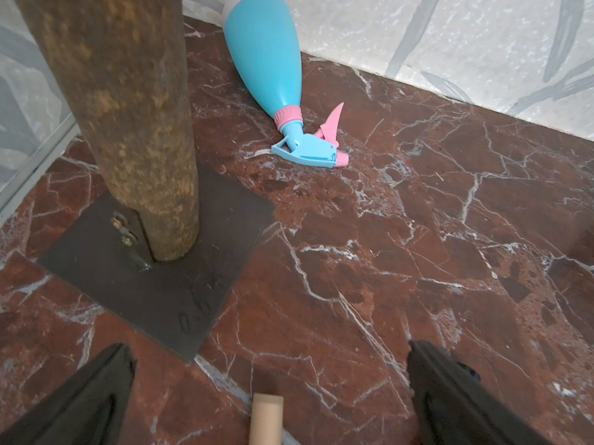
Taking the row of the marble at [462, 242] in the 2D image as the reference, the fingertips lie below it.
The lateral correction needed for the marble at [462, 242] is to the right.
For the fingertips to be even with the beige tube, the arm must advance 44 millimeters.
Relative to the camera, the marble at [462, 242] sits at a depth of 294 millimeters.
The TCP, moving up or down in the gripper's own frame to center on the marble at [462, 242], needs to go 85 millimeters down.
